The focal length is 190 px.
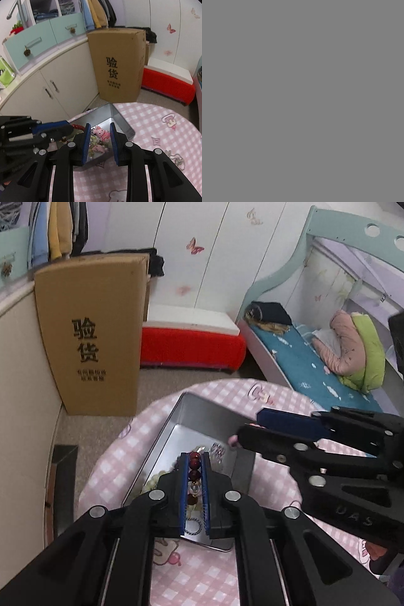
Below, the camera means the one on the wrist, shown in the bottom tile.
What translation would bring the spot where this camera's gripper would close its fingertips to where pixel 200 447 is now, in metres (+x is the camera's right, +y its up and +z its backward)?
(0.003, -0.016, -0.113)

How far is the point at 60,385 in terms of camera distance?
775mm

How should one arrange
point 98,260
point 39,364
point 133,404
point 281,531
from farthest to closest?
point 133,404, point 39,364, point 98,260, point 281,531

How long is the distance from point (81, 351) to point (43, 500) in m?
0.691

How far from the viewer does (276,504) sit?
0.213 meters

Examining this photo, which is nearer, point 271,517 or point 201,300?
point 271,517

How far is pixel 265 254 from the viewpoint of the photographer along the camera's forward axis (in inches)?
41.84

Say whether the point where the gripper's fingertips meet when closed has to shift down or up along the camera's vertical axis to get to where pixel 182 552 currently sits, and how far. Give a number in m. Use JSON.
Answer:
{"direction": "down", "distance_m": 0.114}

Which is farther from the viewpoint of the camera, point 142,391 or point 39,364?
point 142,391

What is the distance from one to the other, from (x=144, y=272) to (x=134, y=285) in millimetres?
85

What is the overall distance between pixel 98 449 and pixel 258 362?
3.662 feet

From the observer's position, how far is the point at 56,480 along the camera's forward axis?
0.683m

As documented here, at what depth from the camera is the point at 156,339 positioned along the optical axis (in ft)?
3.674

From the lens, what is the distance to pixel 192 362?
133.4 cm

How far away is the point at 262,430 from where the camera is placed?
0.116 m

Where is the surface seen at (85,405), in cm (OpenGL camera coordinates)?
(-64.0, -0.5, -91.9)

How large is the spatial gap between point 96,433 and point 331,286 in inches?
89.41

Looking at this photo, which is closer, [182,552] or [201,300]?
[182,552]

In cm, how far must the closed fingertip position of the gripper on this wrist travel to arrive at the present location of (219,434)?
12.0

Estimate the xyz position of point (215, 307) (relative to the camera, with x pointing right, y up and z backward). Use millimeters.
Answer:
(109, 765, -1398)

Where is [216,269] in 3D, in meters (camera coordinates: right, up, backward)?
(0.111, 0.970, -1.142)

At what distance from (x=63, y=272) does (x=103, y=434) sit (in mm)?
820

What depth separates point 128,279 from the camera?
51.1cm

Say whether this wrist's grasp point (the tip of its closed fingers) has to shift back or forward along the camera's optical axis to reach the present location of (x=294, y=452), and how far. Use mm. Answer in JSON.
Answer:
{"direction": "back", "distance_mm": 36}

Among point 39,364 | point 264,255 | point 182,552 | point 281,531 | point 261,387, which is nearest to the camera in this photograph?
point 281,531

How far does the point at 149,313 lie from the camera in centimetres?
113.8

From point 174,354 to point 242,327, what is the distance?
601mm
